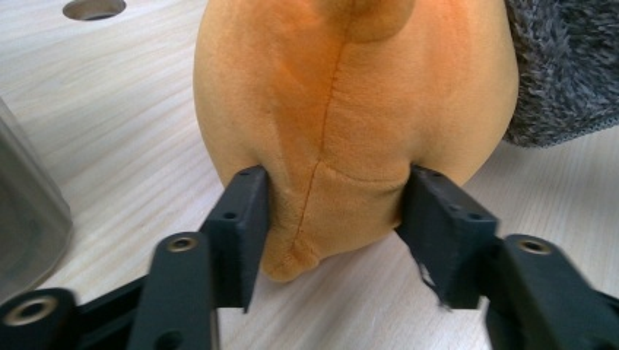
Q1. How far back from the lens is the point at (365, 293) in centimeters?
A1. Somewhere near 13.7 cm.

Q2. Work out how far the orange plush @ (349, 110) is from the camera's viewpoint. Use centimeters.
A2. It's about 9.2 cm away.

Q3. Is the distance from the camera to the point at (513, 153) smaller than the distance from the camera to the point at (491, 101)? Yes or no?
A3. No.

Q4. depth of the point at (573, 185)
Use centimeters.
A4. Somewhere near 18.6 cm.

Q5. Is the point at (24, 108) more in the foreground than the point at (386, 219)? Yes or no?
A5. No.

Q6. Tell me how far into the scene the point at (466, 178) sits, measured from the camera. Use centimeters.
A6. 11.0 cm from the camera.

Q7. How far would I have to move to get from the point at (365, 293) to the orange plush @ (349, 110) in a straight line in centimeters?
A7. Close to 8.5 cm.

